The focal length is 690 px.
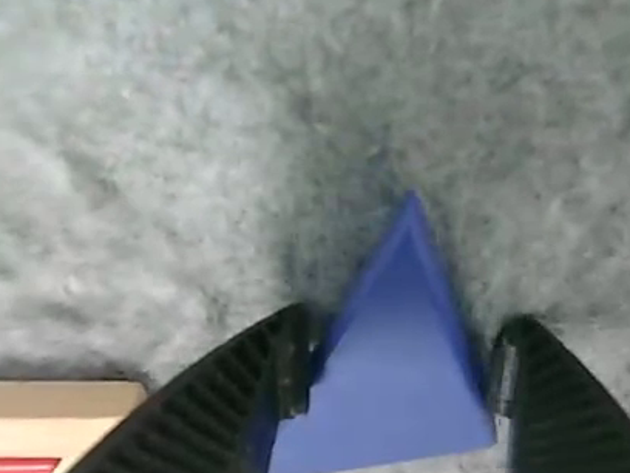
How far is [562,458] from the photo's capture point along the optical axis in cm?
8.9

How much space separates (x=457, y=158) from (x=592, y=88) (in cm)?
2.1

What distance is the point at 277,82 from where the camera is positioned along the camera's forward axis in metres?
0.098

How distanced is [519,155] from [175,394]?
6.1 centimetres

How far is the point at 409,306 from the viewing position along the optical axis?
0.108 metres

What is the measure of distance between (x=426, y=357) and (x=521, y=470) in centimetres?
2.8

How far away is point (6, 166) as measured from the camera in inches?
4.26

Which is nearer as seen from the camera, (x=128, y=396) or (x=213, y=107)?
(x=213, y=107)

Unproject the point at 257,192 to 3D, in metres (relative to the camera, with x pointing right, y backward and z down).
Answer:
(-0.009, -0.108, -0.007)

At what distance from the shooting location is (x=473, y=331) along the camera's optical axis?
0.118 metres

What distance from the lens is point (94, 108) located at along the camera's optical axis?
0.335ft

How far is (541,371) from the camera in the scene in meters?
0.104

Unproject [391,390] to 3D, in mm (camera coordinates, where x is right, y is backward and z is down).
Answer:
(13, -118, 26)

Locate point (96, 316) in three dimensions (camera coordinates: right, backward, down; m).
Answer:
(-0.037, -0.123, 0.014)

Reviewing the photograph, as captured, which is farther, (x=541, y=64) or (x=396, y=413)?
(x=396, y=413)

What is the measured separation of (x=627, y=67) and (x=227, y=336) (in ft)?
0.253

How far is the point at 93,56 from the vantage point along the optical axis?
9.8 cm

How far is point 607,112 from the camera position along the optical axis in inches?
3.81

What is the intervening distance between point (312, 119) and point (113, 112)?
2.9 centimetres

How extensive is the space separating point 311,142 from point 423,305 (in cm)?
3.0
